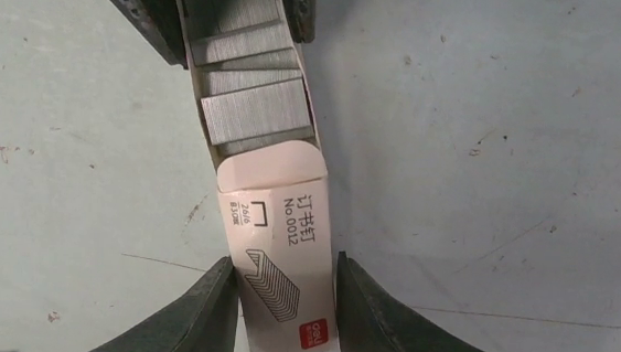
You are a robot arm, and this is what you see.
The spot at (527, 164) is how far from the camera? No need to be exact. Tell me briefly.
The spot at (527, 164) is at a depth of 14 cm.
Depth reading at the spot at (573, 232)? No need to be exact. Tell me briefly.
The distance from the camera to the spot at (573, 232) is 15 cm.
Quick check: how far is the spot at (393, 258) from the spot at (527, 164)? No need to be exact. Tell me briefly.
The distance from the spot at (393, 258) to the spot at (527, 164) is 5 cm.
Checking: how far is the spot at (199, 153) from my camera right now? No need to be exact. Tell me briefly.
The spot at (199, 153) is at a depth of 14 cm.
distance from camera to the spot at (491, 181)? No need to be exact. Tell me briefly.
Along the camera's viewing axis, the spot at (491, 181) is 15 cm out.
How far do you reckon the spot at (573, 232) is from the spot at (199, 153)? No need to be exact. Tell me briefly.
From the spot at (573, 232) to the spot at (199, 153) it is 12 cm.
